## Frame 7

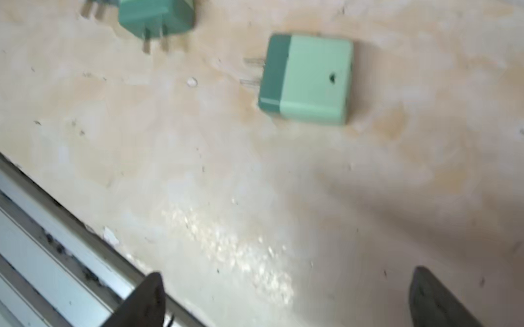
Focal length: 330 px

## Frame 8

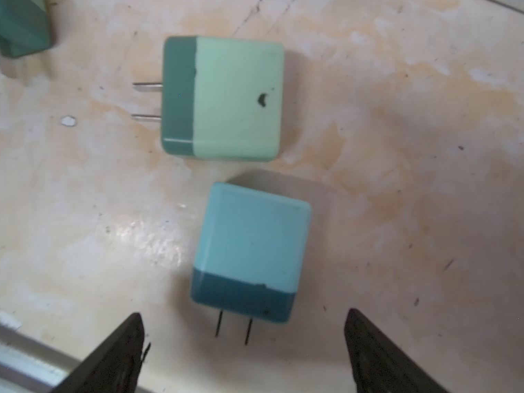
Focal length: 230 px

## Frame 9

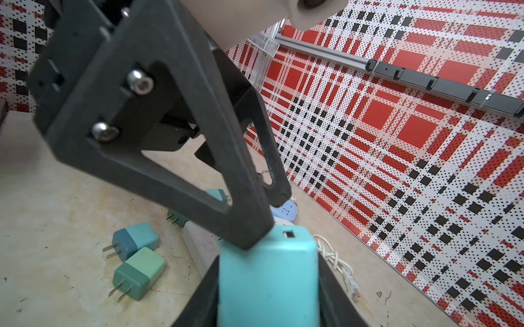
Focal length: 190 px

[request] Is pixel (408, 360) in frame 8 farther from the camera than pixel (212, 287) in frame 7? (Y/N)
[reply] N
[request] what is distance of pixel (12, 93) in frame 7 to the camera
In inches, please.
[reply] about 10 inches
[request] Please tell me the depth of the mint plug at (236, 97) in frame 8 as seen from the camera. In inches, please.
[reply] about 3 inches
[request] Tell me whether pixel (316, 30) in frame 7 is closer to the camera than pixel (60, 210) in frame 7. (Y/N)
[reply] Y
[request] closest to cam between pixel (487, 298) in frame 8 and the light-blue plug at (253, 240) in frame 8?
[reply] the light-blue plug at (253, 240) in frame 8
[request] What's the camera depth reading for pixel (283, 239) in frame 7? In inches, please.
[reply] about 7 inches
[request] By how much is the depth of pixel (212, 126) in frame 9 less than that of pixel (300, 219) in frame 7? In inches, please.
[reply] 5 inches
